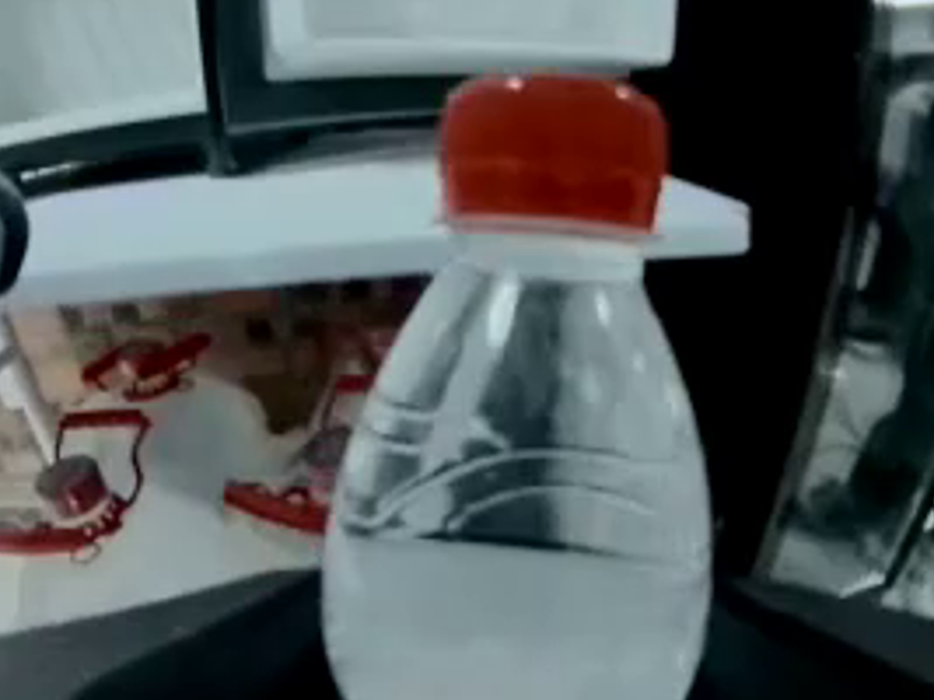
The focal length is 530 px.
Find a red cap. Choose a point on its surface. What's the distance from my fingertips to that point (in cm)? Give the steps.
Where the fingertips would meet: pixel (478, 577), depth: about 10.7 cm
Red cap: pixel (529, 145), depth: about 6.3 cm
Forward = object depth - fingertip depth = 6.3 - 10.7 = -4.4 cm
Right of the fingertips: about 0.9 cm
Down from the fingertips: about -7.6 cm
Distance = sqrt(forward^2 + right^2 + down^2) = sqrt((-4.4)^2 + 0.9^2 + (-7.6)^2) = 8.8 cm
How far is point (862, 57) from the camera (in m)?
0.380
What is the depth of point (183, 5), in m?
0.445
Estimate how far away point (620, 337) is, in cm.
6.4
